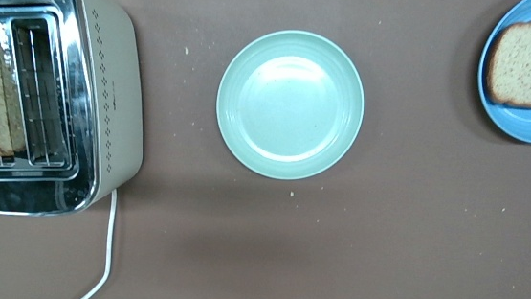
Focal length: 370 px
Operator: Would you mind estimating how wide the blue plate seen at x=290, y=97 is?
Robot: 19.7 centimeters
Operator: Which of these is closer to the viewer: the toaster or the blue plate seen at x=290, y=97?
Robot: the toaster
Operator: In this picture, how far from the camera is the bread slice seen at x=511, y=69?
Robot: 48.0 centimeters
